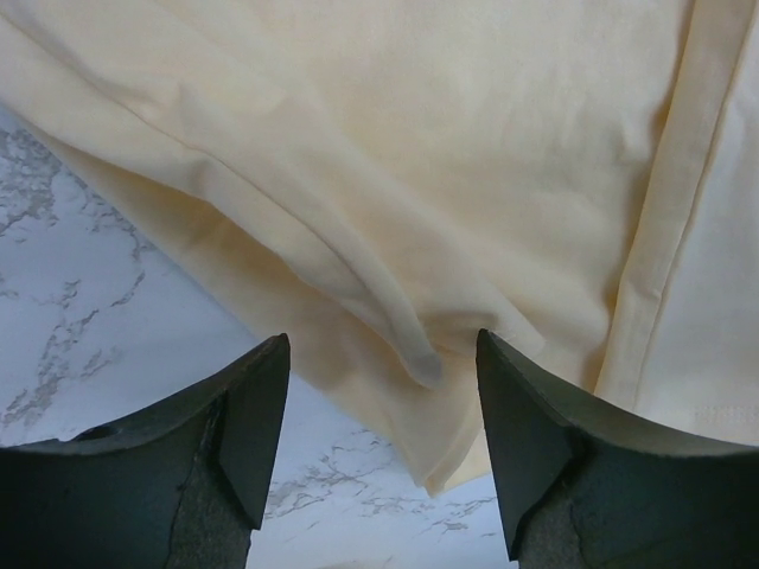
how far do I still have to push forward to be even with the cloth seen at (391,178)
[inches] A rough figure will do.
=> 2
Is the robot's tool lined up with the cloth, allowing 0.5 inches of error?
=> no
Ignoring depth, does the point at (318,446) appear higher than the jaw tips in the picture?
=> no
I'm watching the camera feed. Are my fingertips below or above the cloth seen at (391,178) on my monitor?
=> below
